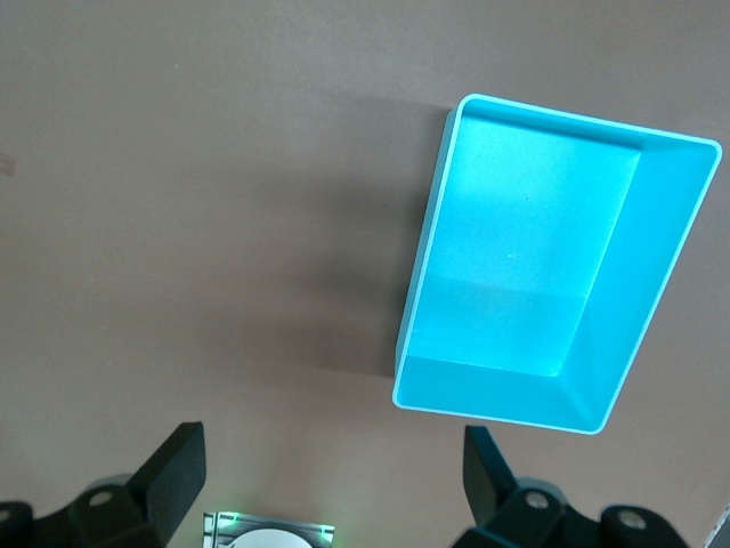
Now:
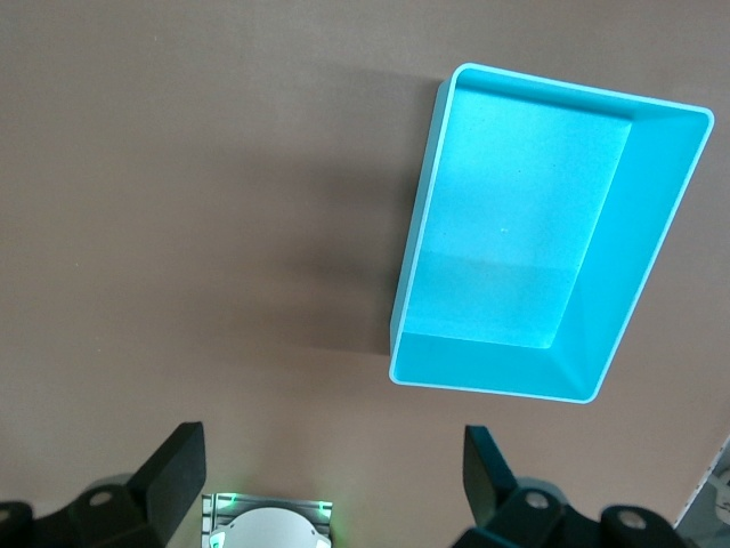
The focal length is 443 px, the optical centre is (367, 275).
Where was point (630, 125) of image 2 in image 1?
[638, 154]
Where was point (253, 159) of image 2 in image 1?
[265, 181]
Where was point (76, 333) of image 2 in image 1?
[88, 347]
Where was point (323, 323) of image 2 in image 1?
[329, 344]
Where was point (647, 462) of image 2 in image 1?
[660, 499]
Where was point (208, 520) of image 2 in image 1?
[209, 539]
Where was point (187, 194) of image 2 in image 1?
[200, 214]
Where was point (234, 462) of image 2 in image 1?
[236, 481]
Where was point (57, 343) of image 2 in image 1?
[69, 355]
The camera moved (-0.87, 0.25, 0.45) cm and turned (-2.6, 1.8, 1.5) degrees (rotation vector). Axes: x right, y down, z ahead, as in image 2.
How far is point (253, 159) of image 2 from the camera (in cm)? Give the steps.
Same point in image 1: (265, 181)
Lens distortion: small
With the camera's turn undone = (265, 181) rotated by (2.6, -1.8, -1.5) degrees = (246, 162)
Disparity in x = 246 - 253 = -7 px, too small to triangulate
Depth by eye ≈ 47.8 cm
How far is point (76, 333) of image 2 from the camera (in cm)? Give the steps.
Same point in image 1: (88, 347)
Lens distortion: small
With the camera's turn undone = (88, 347) rotated by (2.6, -1.8, -1.5) degrees = (72, 335)
Disparity in x = 72 - 76 = -4 px, too small to triangulate
Depth by eye ≈ 54.9 cm
